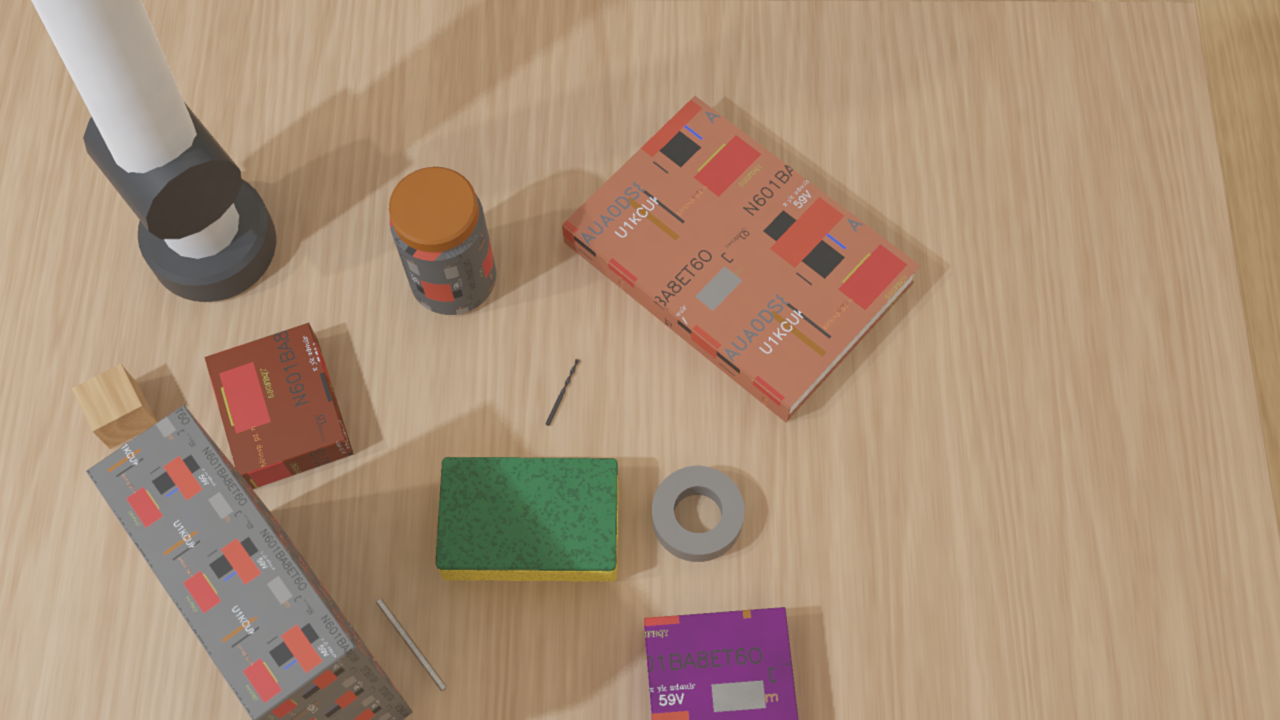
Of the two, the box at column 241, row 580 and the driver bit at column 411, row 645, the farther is the driver bit.
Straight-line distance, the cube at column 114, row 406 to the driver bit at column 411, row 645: 25.4 centimetres.
